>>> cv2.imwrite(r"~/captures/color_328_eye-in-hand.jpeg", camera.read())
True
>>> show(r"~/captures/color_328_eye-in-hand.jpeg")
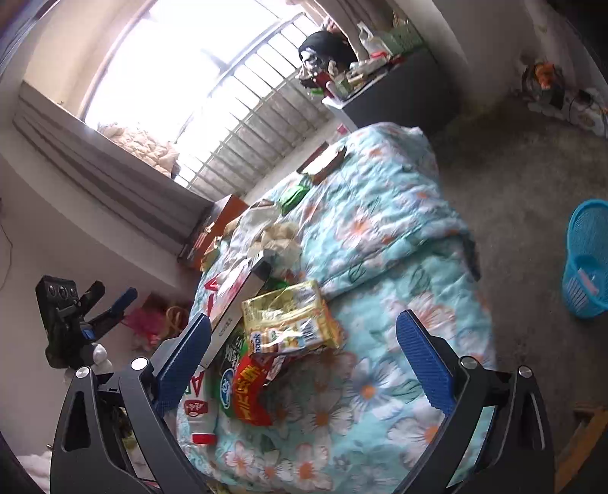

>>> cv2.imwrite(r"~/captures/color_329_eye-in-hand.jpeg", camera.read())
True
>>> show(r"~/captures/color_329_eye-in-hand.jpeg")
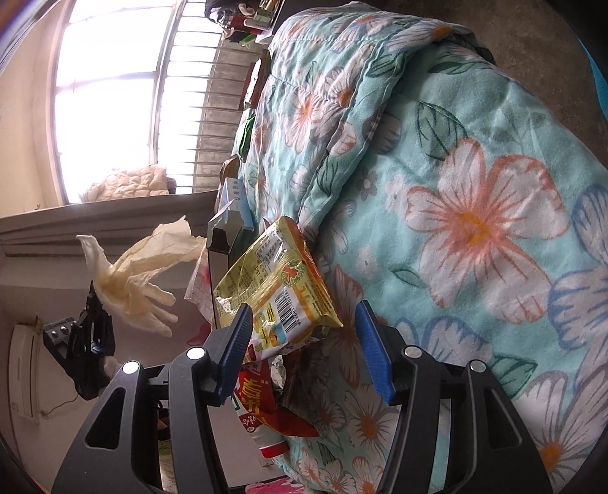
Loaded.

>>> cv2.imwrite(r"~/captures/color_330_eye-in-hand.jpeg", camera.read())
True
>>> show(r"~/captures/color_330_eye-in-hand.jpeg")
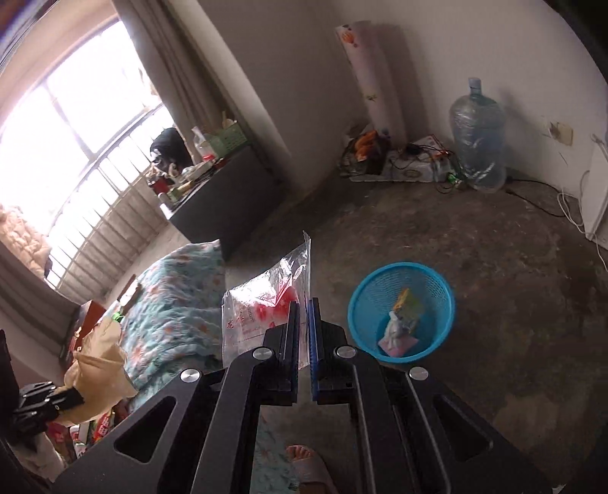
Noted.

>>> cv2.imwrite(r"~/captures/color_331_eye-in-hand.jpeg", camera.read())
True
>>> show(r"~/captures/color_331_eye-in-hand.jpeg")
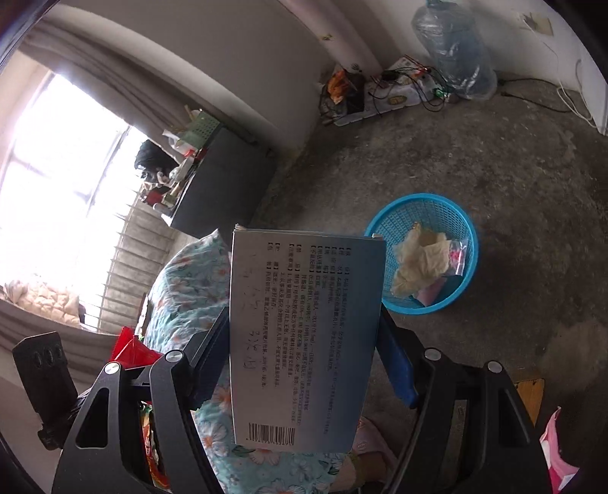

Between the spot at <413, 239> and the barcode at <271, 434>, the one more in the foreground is the barcode at <271, 434>.
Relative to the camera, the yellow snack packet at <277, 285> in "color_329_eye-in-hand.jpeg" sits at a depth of 0.141 m.
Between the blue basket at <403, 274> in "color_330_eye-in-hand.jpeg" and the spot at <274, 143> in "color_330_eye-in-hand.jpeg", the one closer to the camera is the blue basket at <403, 274> in "color_330_eye-in-hand.jpeg".
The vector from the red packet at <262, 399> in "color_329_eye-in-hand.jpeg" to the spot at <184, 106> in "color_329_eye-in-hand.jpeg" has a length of 2.345 m.
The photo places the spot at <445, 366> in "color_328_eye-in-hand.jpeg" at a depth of 0.063 m.
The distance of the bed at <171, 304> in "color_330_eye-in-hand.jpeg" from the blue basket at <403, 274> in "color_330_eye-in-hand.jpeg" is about 0.558 m.
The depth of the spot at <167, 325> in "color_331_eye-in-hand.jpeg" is 0.393 m.
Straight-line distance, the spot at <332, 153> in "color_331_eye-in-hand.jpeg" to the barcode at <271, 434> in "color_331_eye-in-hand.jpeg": 1.087 m.
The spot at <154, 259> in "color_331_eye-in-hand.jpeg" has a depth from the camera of 2.178 m.
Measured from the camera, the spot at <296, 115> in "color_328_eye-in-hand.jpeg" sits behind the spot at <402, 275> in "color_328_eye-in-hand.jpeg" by 1.807 m.
